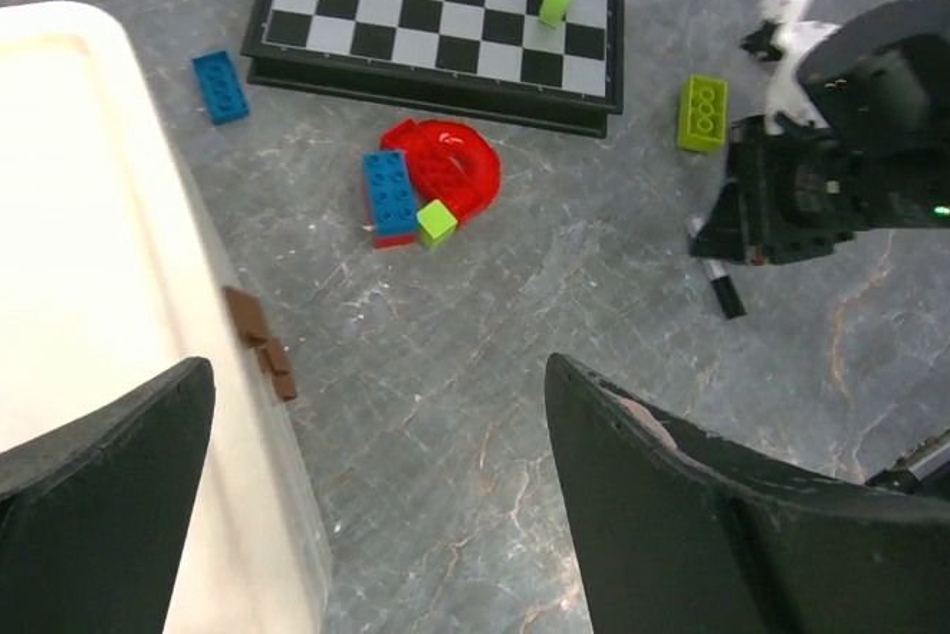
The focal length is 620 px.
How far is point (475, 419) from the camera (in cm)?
45.4
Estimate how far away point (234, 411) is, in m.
0.20
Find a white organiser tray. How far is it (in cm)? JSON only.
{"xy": [51, 299], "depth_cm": 21.9}
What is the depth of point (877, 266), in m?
0.51
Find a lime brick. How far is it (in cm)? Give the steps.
Pixel: (703, 95)
Edges: (680, 113), (726, 115)
Apparent size = √((726 - 680)² + (115 - 113)²) = 46 px
True size ≈ 4.0 cm
Depth = focal length · true size / apparent size = 620 · 4.0 / 46 = 53.9 cm
